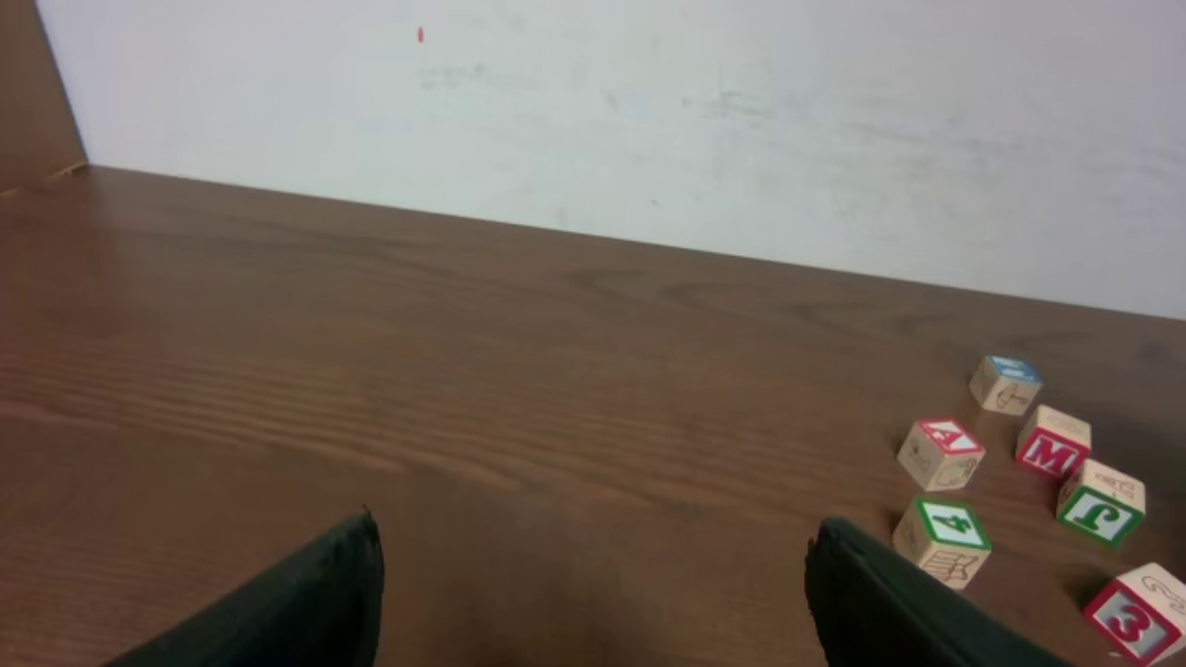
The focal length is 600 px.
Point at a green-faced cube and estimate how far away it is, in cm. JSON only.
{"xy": [1101, 497], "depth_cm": 32.9}
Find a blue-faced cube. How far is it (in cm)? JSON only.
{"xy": [1007, 380], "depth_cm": 41.9}
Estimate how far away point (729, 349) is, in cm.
46.5
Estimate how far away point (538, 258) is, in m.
0.558
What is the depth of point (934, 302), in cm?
57.4
